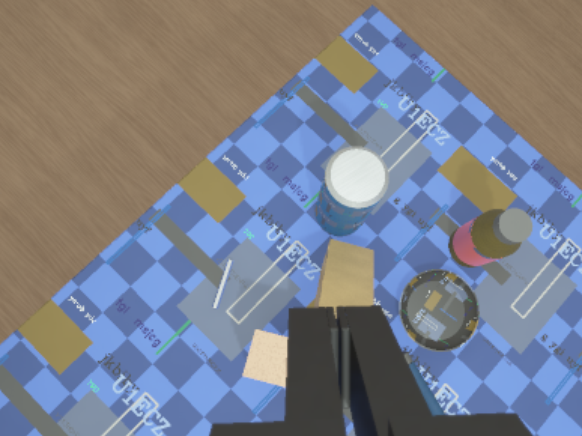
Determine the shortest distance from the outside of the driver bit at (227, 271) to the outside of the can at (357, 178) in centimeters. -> 9.6
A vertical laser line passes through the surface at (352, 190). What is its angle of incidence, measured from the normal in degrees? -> 0
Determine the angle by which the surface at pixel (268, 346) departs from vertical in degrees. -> 90
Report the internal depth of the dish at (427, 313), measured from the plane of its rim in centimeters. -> 1.2
